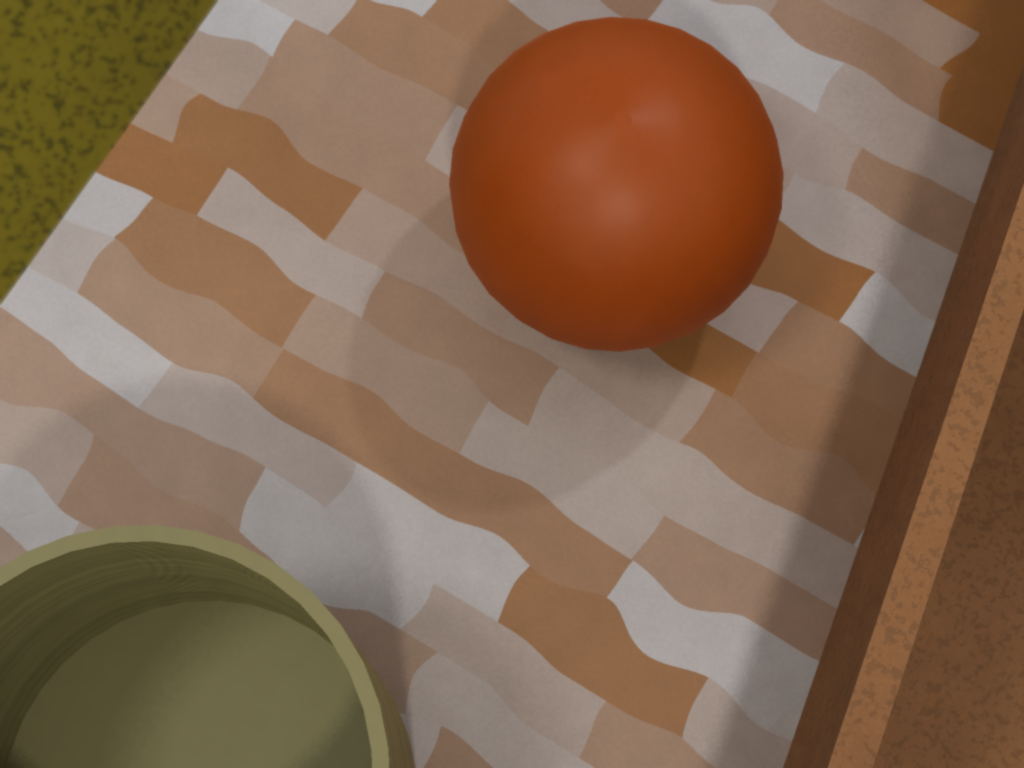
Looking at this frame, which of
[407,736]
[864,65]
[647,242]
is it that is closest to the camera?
[647,242]

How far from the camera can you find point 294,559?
0.42 metres

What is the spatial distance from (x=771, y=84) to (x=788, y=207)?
0.102ft

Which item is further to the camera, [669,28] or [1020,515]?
[1020,515]

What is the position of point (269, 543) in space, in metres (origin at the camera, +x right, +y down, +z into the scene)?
(-0.054, 0.036, 0.419)

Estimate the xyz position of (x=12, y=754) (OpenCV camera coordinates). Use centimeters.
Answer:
(-10.7, 8.0, 40.4)

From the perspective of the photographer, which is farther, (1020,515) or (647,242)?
(1020,515)

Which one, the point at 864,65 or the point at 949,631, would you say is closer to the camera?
the point at 949,631

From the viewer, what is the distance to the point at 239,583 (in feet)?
1.24

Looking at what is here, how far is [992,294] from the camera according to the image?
0.35m

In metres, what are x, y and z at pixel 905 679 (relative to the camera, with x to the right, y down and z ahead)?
(0.085, 0.064, 0.407)

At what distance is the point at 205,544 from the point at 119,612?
0.07m

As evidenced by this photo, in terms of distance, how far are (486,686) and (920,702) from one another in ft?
0.31

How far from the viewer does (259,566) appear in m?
0.34

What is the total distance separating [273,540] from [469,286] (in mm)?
73

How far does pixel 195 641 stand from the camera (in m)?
0.41

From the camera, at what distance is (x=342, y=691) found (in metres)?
0.41

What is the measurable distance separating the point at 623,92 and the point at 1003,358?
3.52 inches

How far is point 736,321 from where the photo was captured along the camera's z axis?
431 millimetres

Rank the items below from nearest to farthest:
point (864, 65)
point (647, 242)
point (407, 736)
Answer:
point (647, 242) < point (407, 736) < point (864, 65)

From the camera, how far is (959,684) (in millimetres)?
406

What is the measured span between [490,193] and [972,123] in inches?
5.18

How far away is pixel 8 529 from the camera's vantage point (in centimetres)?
42.1
